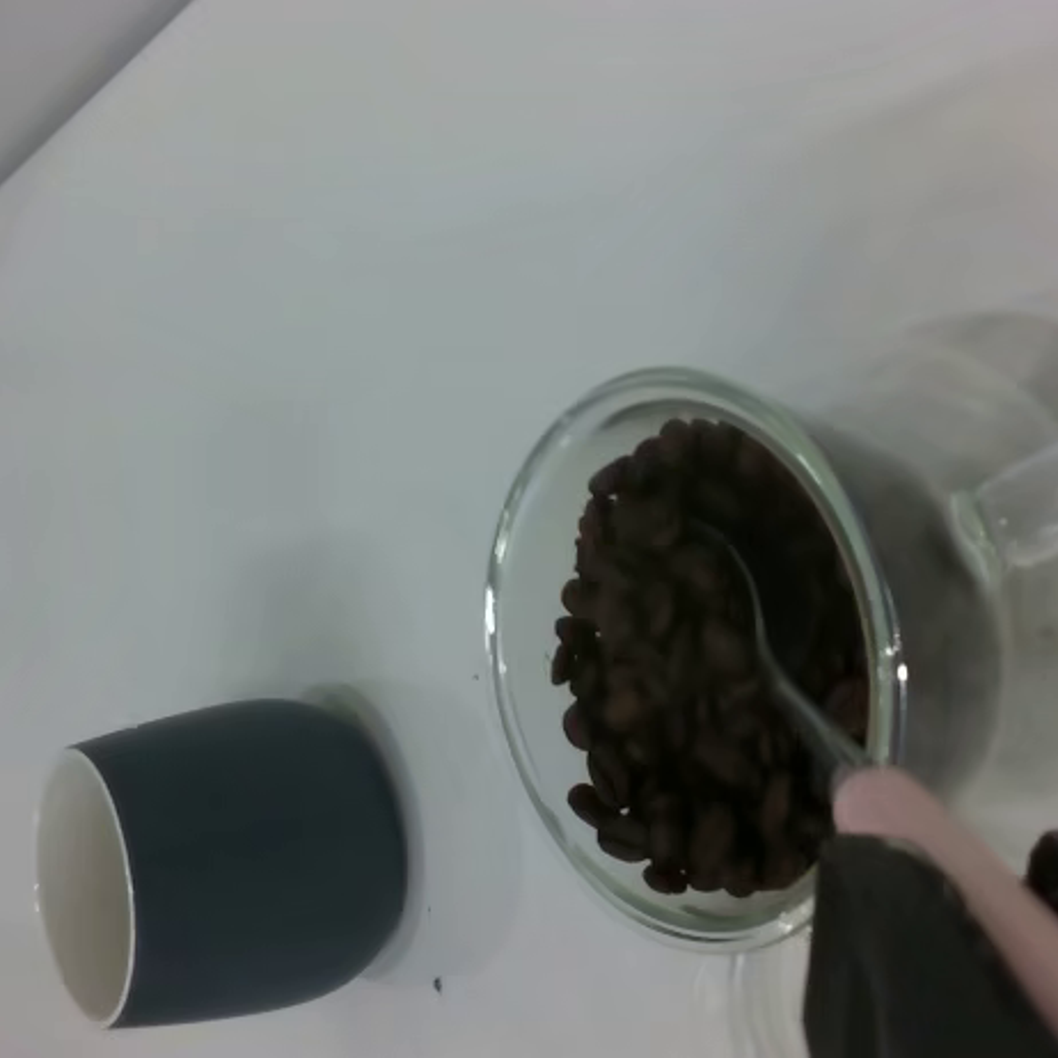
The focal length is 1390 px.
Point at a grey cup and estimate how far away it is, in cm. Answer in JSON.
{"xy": [234, 853], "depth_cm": 38.3}
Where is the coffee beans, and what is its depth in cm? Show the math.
Position in the image: (683, 706)
Endpoints: (685, 423), (728, 893)
Size in pixels = √((728 - 685)² + (893 - 423)²) = 472 px
True size ≈ 7.3 cm
Depth = focal length × true size / size in pixels = 1390 × 7.3 / 472 = 21.5 cm
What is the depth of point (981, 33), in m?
0.254
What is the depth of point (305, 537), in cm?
46.1
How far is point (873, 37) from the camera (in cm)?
27.2
